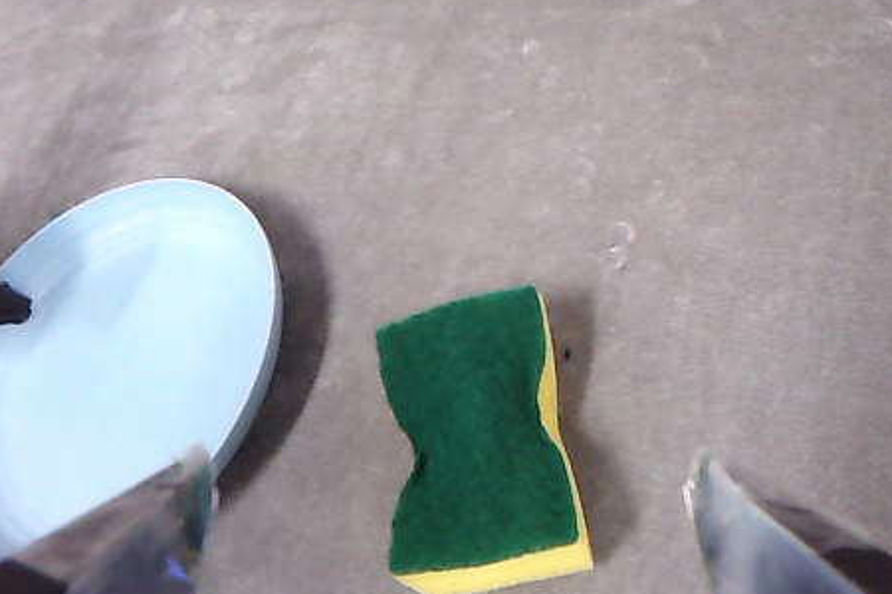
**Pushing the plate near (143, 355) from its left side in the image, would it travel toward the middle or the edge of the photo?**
The middle.

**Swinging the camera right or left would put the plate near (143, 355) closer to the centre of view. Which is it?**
Left.

